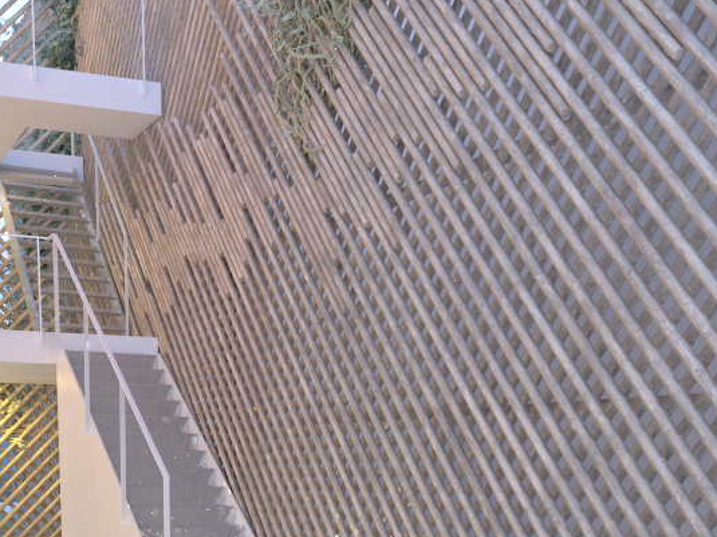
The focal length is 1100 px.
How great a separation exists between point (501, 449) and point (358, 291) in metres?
1.08

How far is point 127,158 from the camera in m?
7.01

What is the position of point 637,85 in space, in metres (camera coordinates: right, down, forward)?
(0.69, -0.42, 3.05)

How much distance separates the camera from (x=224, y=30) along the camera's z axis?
18.6 feet

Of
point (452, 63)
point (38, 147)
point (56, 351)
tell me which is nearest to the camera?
point (452, 63)

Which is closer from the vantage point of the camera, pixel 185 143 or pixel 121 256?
pixel 185 143

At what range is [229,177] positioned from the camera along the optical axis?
5486mm

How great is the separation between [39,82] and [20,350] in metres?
1.36

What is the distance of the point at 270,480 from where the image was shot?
490 centimetres

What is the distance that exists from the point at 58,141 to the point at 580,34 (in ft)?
18.1

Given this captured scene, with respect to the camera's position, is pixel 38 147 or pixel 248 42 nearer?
pixel 248 42

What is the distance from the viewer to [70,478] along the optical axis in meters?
5.80

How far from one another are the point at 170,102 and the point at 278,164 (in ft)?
5.40

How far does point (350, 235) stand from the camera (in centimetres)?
440

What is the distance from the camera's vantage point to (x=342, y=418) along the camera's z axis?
4299 mm

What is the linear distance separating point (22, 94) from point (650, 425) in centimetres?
438

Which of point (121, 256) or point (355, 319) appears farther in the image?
point (121, 256)

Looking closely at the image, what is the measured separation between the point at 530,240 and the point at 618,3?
65 centimetres

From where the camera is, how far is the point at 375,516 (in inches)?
158

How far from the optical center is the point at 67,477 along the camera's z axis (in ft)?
19.2

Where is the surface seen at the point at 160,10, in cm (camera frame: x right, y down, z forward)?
(-107, -130, 671)

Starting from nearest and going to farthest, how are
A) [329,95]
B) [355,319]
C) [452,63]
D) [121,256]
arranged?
[452,63] → [355,319] → [329,95] → [121,256]

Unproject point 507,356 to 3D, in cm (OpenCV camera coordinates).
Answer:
(45, 26, 340)
